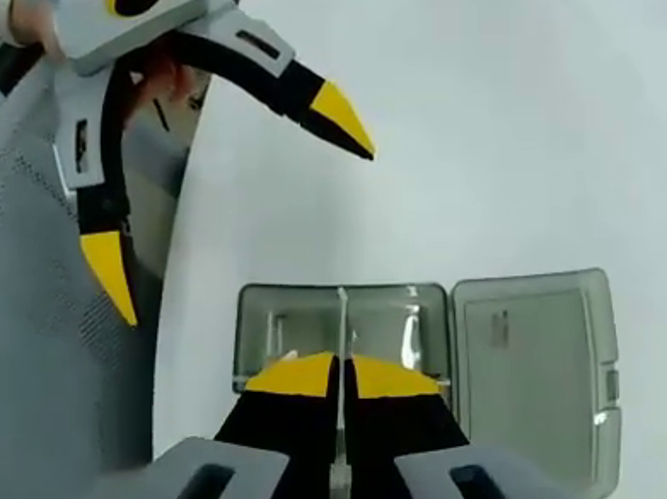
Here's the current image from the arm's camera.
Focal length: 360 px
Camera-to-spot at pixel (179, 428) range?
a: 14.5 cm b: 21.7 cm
b
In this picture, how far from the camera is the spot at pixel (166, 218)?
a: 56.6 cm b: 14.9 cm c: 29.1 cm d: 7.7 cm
c
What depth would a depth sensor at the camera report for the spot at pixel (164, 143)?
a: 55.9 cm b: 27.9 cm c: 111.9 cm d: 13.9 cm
b
